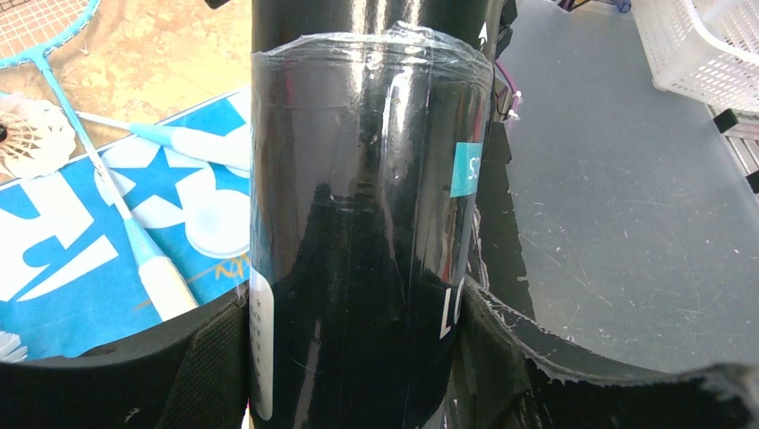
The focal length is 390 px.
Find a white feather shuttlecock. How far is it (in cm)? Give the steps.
Location: (38, 143)
Edges: (38, 100), (38, 176)
Size in pixels = 176 - 100 = 76 px
Actual size: about 6.2 cm
Depth = focal length * actual size / size in pixels = 390 * 6.2 / 76 = 31.8 cm
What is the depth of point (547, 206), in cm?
44.5
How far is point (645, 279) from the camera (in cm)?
42.8
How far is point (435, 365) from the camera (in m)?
0.105
